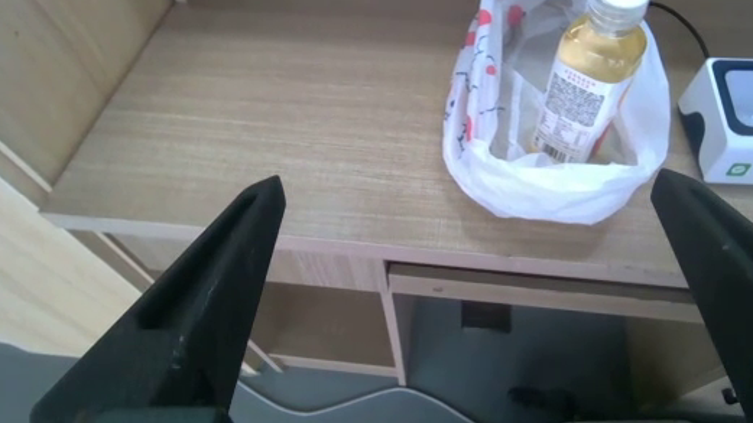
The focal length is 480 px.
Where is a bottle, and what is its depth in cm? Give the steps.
Position in the image: (603, 42)
Edges: (556, 52), (627, 85)
Size in pixels = sqrt((627 - 556)^2 + (85 - 52)^2) = 78 px
Physical size ≈ 5.9 cm
Depth = focal length * physical size / size in pixels = 480 * 5.9 / 78 = 36.3 cm
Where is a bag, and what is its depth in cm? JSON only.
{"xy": [526, 186], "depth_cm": 36.1}
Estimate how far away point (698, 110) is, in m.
0.456
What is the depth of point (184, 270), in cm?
9.2
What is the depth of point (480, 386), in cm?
99.5
